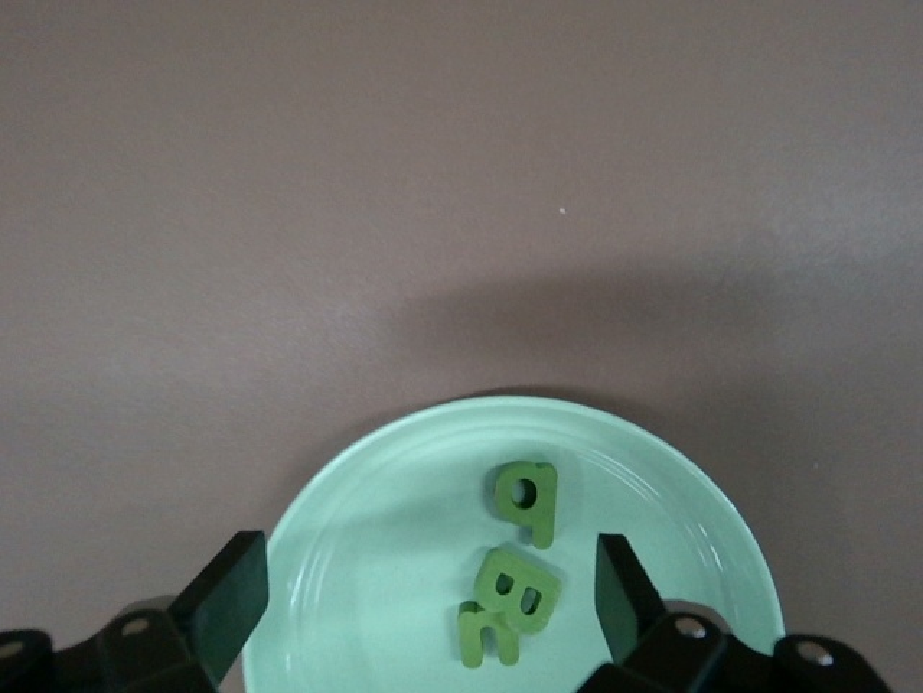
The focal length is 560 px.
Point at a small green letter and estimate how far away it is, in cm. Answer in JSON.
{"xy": [530, 508], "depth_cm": 21.9}
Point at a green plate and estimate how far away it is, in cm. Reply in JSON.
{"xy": [380, 547], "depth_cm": 22.8}
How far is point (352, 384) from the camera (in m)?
0.229
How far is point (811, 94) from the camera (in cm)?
21.7
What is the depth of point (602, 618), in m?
0.141
